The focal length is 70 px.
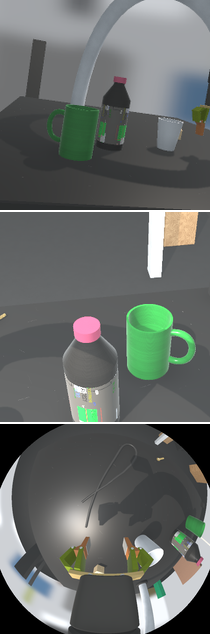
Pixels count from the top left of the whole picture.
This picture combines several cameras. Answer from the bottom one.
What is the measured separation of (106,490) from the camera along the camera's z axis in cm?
14.4

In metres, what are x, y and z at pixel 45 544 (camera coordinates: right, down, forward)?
(-0.263, 0.069, 0.228)

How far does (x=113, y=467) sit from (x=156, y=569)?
1.653 feet

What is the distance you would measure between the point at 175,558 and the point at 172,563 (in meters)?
0.04

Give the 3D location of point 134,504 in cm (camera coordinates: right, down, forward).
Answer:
(7.3, -6.0, 15.4)

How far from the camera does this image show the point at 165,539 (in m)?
0.19

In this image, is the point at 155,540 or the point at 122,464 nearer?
the point at 122,464

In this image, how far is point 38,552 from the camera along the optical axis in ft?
2.03

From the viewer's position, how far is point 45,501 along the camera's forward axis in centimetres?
15.3

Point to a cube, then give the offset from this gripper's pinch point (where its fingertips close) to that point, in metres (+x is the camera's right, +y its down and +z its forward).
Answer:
(99,569), offset (-0.026, 0.128, 0.094)

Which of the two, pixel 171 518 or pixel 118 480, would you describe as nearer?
pixel 118 480

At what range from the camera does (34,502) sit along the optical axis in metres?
0.15

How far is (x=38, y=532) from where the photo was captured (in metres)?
0.20

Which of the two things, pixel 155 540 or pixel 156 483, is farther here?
pixel 155 540

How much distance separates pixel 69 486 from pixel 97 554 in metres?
0.22

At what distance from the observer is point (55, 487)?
0.14 m

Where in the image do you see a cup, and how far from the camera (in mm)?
[149,548], 125 mm

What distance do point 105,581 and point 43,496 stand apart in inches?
10.42

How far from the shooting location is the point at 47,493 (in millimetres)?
143
